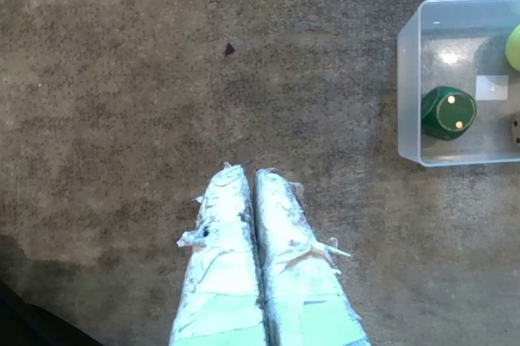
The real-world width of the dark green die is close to 61mm.
